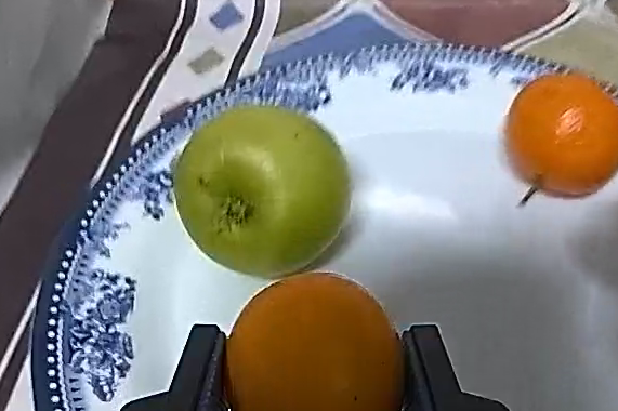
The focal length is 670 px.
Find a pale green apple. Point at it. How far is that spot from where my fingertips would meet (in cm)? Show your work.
Where the fingertips would meet: pixel (310, 348), depth ≈ 13.1 cm
Pale green apple: pixel (263, 179), depth ≈ 17.3 cm
Ahead = object depth - fingertip depth = 17.3 - 13.1 = 4.2 cm
Right of the fingertips ≈ -1.2 cm
Down from the fingertips ≈ -3.4 cm
Total distance = √(ahead² + right² + down²) = √(4.2² + (-1.2)² + (-3.4)²) = 5.5 cm
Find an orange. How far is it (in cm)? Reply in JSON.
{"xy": [311, 355], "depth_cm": 10.0}
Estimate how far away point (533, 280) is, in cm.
18.5
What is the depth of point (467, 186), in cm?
21.5
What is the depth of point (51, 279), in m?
0.19
